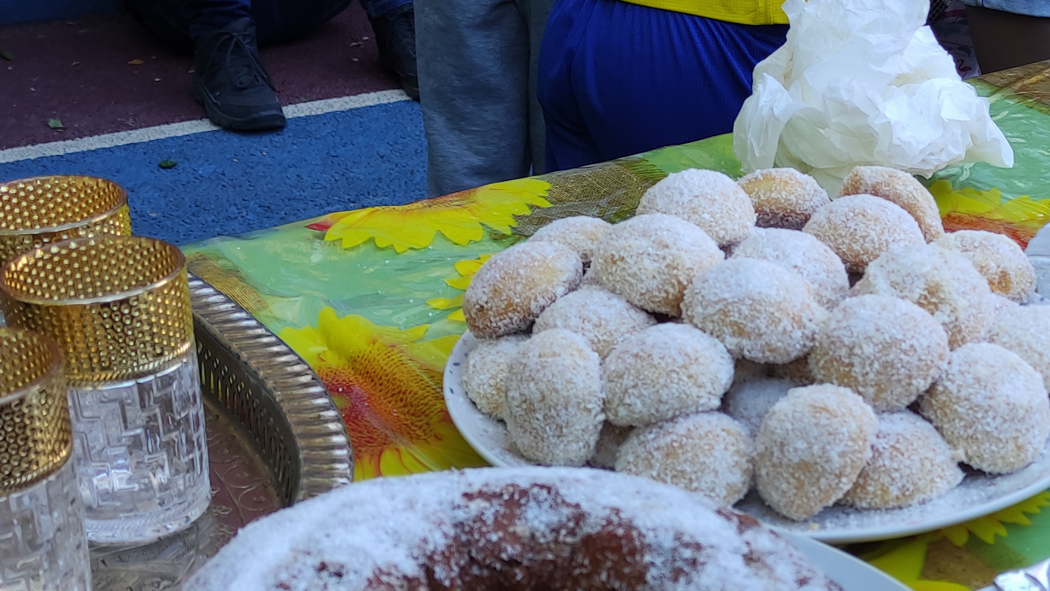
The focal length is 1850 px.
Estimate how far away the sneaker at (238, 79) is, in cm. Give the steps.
Edge pixels: (248, 27), (248, 133)
Actual size across the line of sight ≈ 19.9 cm
Size in pixels = 133 − 27 = 106 px
Distance from the camera = focal length × actual size ÷ size in pixels = 1850 × 19.9 ÷ 106 = 347.3 cm
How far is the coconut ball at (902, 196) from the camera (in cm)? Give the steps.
Edge pixels: (844, 178), (943, 231)
Actual size across the line of sight ≈ 4.8 cm
Size in pixels = √((943 − 844)² + (231 − 178)²) = 112 px
Distance from the camera = focal length × actual size ÷ size in pixels = 1850 × 4.8 ÷ 112 = 79.3 cm
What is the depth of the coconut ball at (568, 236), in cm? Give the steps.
Edge pixels: (535, 231), (594, 256)
Actual size across the line of sight ≈ 2.7 cm
Size in pixels = √((594 − 535)² + (256 − 231)²) = 64 px
Distance from the camera = focal length × actual size ÷ size in pixels = 1850 × 2.7 ÷ 64 = 78.0 cm
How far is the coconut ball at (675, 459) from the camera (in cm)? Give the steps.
Edge pixels: (624, 439), (751, 483)
Actual size across the line of sight ≈ 4.6 cm
Size in pixels = √((751 − 624)² + (483 − 439)²) = 134 px
Distance from the camera = focal length × actual size ÷ size in pixels = 1850 × 4.6 ÷ 134 = 63.5 cm
